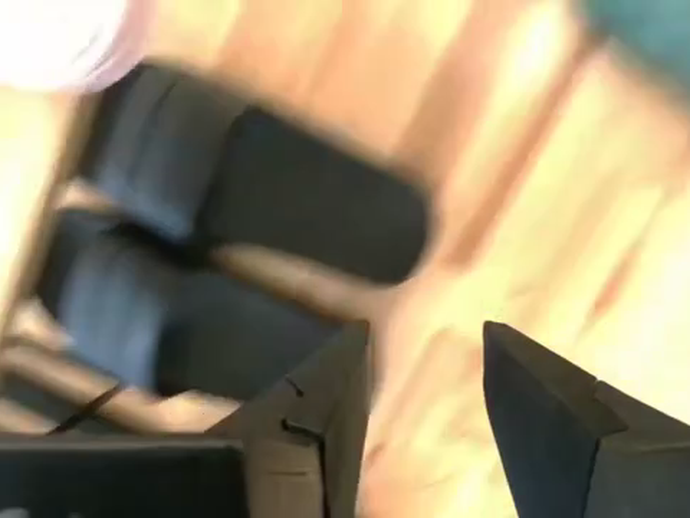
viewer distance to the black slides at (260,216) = 31.7 centimeters.
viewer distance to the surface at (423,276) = 33.8 centimeters.
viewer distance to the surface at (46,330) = 37.4 centimeters.
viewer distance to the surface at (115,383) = 37.4 centimeters.
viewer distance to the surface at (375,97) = 31.9 centimeters.
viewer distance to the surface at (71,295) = 32.8 centimeters.
